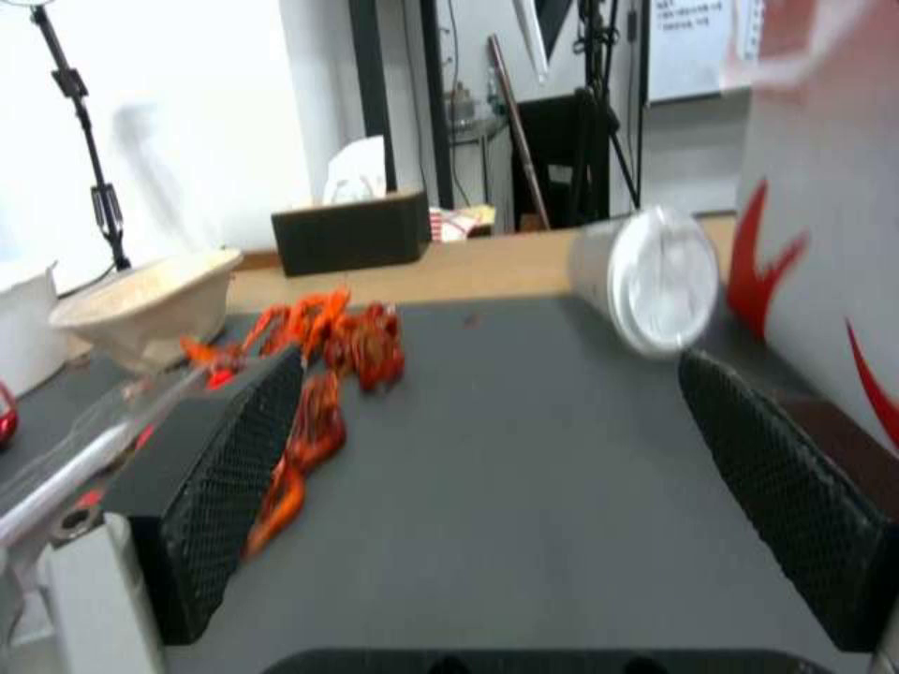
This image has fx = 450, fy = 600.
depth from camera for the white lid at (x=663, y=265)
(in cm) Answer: 34.4 centimetres.
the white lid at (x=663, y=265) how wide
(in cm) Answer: 8.4 centimetres.
